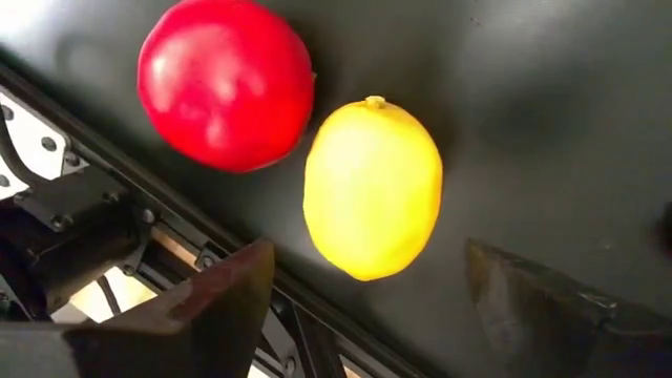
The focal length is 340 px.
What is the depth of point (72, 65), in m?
0.200
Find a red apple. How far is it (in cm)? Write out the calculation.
Pixel: (226, 84)
Opposite edges: (138, 86), (314, 86)
Apparent span = 314 - 138 = 176 px
Real span ≈ 6.6 cm
Distance from the camera = focal length × real span / apparent span = 340 × 6.6 / 176 = 12.8 cm
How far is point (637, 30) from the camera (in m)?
0.127
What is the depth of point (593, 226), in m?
0.159
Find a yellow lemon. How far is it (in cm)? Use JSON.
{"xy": [372, 189], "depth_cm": 12.3}
